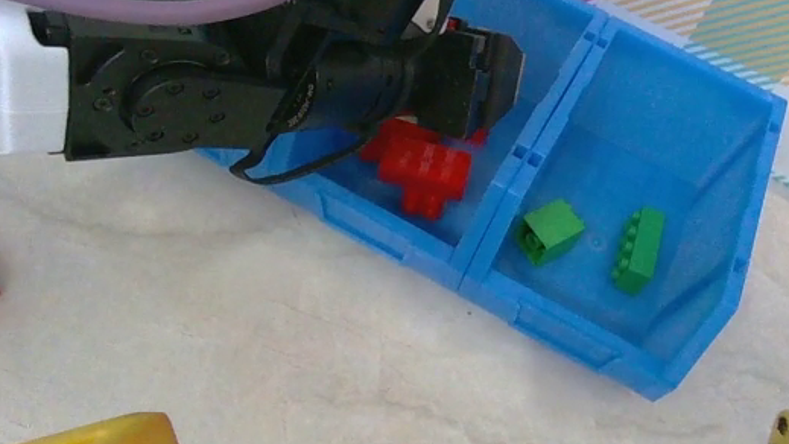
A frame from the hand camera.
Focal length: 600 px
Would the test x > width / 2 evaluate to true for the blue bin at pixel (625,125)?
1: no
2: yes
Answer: 2
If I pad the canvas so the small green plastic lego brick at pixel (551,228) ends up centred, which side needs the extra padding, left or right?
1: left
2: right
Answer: 2
